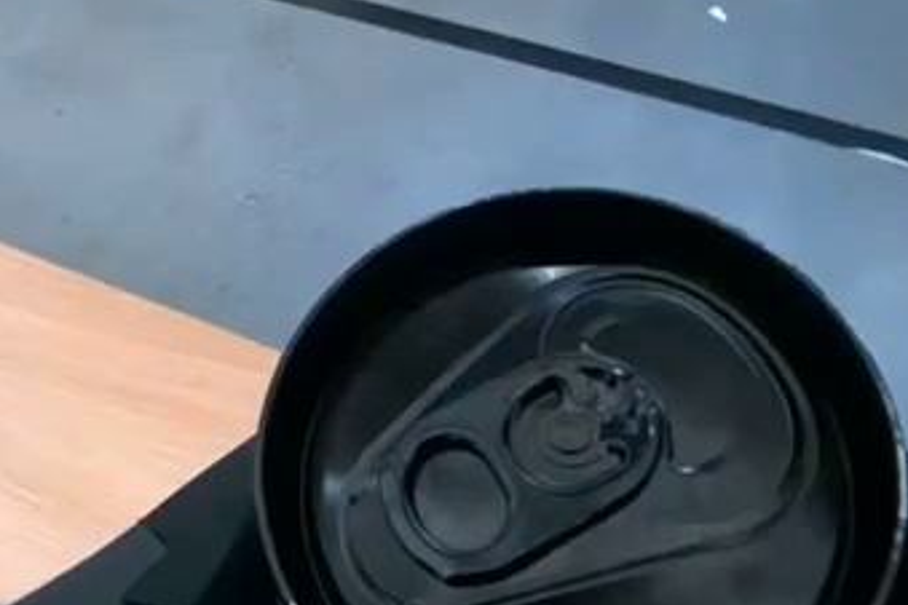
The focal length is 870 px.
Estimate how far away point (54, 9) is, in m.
1.897
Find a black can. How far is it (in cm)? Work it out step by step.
Pixel: (585, 440)
Opposite edges: (258, 496), (903, 496)
Apparent size = 903 - 258 = 645 px
Physical size: about 5.9 cm
Depth = focal length * physical size / apparent size = 870 * 5.9 / 645 = 8.0 cm
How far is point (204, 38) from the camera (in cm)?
184.1
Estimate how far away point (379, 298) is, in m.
0.087
